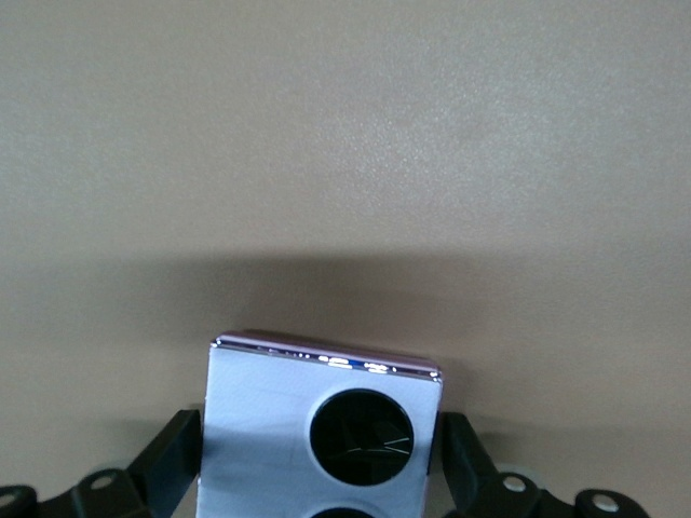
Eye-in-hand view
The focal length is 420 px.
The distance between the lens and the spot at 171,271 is 14.1 cm.
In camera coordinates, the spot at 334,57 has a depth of 12.9 cm.
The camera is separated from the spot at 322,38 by 12.9 cm.
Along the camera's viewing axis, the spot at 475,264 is 13.2 cm out.
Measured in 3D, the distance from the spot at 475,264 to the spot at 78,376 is 14.3 cm.
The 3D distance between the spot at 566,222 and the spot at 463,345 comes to 5.0 cm.
